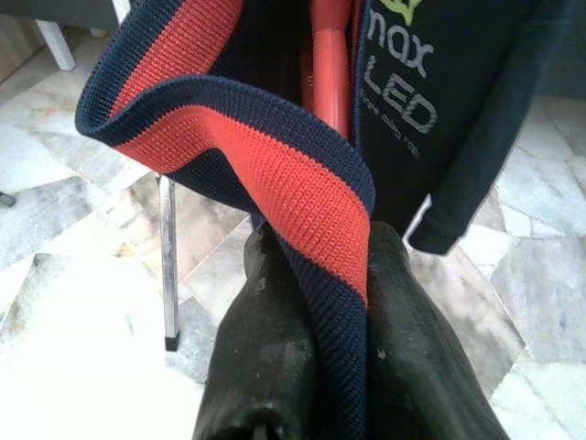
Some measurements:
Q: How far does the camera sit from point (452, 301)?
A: 32.6 inches
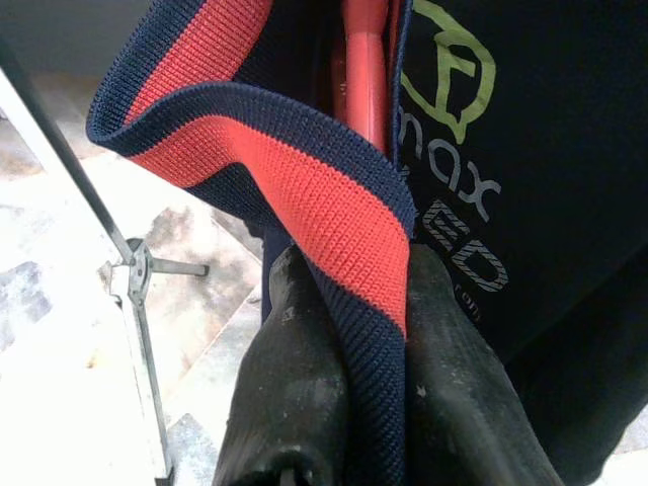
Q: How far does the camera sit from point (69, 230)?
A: 35.1 inches
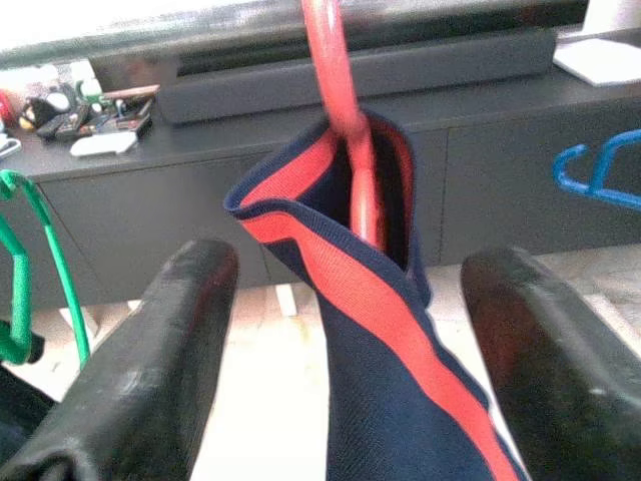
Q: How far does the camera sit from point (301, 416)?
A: 34.7 inches
